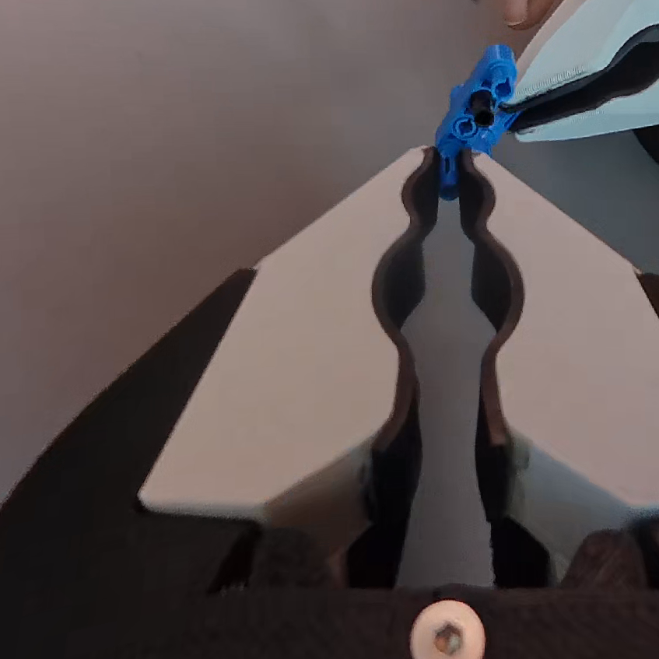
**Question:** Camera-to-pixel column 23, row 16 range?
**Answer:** Approx. 135 millimeters.

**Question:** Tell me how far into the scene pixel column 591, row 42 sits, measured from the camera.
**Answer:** Approx. 140 millimeters.

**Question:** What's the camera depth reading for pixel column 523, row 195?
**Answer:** Approx. 107 millimeters.

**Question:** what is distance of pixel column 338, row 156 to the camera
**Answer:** Approx. 171 millimeters.

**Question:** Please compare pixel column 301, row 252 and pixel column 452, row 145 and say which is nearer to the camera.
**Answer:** Pixel column 301, row 252.

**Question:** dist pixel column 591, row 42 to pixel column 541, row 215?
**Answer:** Approx. 72 millimeters.

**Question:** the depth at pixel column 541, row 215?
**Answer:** Approx. 102 millimeters.

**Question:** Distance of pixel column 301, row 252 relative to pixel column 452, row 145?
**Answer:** Approx. 58 millimeters.

